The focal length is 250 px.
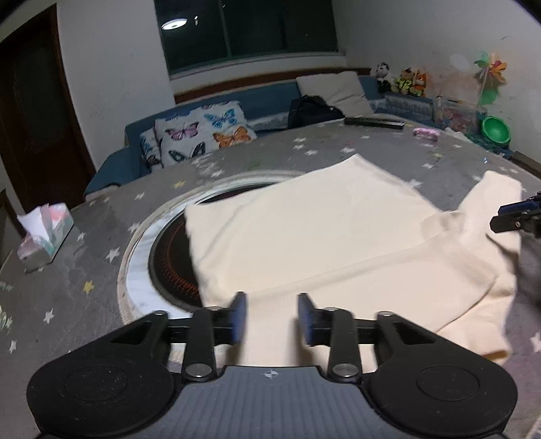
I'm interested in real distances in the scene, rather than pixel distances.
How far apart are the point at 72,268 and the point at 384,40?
2.882m

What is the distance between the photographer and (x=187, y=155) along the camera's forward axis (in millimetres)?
1335

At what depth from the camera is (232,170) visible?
17.41 inches

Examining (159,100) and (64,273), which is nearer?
(64,273)

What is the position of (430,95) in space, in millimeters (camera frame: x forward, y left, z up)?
(1652, -1408, 1272)

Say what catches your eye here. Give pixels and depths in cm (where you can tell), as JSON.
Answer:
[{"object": "pale ring", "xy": [162, 257]}, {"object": "cream knit garment", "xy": [321, 230], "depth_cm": 26.5}, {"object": "tissue box", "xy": [44, 236]}, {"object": "blue sofa carrying butterfly-print cushions", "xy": [199, 135], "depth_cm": 137.6}, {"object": "round table", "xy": [101, 270], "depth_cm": 26.9}]

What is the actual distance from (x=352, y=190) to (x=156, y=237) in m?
0.269

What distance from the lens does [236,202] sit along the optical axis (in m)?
0.338

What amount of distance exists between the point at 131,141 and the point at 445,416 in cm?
193.0

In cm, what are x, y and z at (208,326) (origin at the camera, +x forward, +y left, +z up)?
(8.8, 2.4, -3.3)

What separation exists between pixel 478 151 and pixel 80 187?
2.465 meters

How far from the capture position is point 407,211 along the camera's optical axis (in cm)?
26.1

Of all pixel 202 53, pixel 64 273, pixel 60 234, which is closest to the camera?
pixel 64 273

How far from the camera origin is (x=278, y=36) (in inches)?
84.22

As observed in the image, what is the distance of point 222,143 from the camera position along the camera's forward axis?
138.7 cm

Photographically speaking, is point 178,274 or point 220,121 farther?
point 220,121

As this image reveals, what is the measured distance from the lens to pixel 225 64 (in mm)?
1969

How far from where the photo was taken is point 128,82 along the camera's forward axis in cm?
136.9
